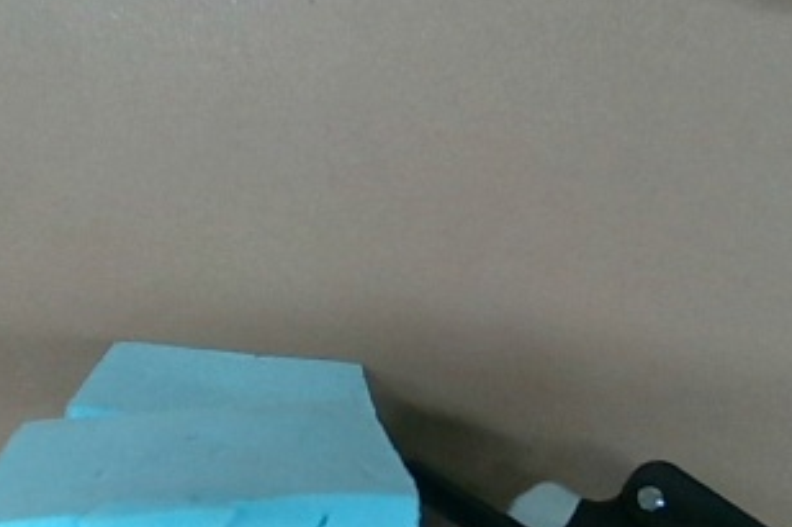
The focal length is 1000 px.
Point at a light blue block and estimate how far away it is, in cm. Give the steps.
Location: (140, 379)
Opposite edges: (88, 379), (363, 376)
Apparent size = sqrt((363 - 88)**2 + (379 - 376)**2) = 275 px
Real size ~ 6.5 cm
Depth = focal length * real size / apparent size = 1000 * 6.5 / 275 = 23.6 cm
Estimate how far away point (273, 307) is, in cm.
24.7
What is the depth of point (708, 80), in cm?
23.3
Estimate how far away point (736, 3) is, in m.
0.230
